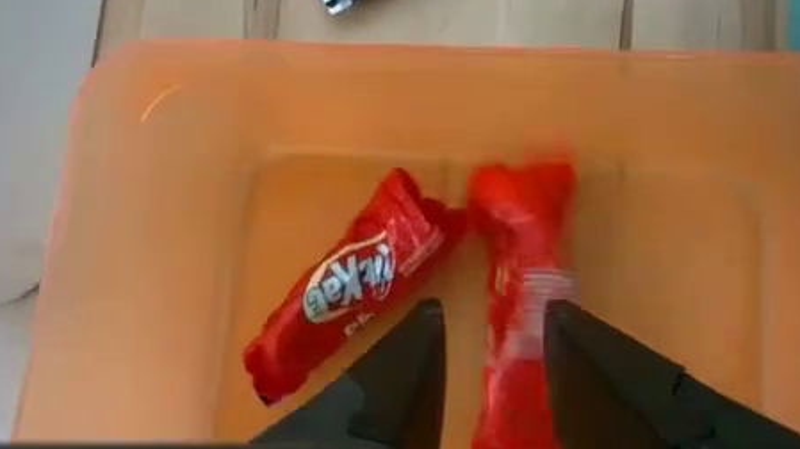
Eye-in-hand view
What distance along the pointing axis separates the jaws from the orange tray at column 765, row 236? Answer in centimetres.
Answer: 5.8 centimetres.
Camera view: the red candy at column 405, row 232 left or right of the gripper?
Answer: Left.
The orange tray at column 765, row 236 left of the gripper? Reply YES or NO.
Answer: NO.
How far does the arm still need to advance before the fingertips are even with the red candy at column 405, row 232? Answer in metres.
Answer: 0.050 metres.
